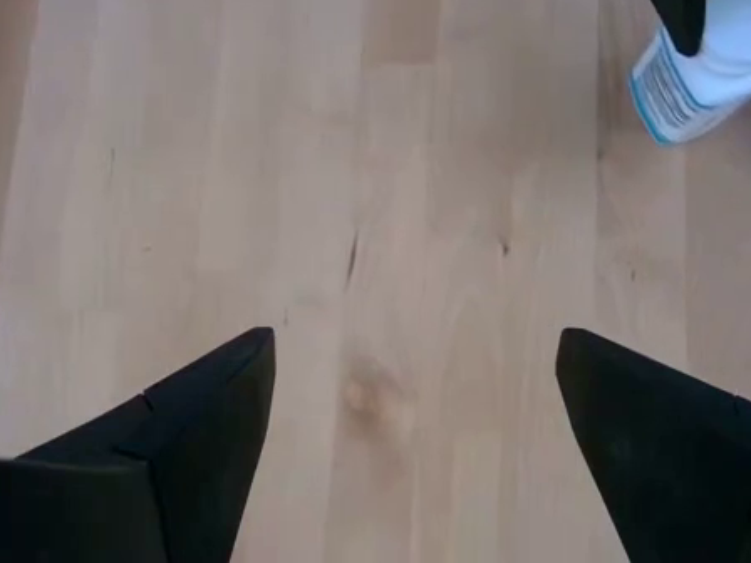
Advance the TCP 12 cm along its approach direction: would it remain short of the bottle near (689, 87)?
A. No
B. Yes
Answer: B
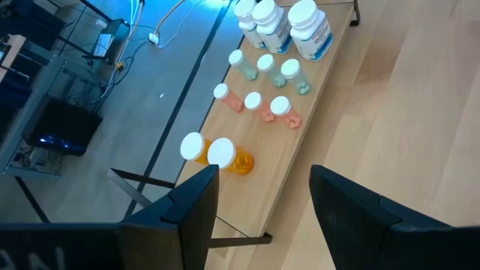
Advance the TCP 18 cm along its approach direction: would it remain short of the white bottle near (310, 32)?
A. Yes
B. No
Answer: A
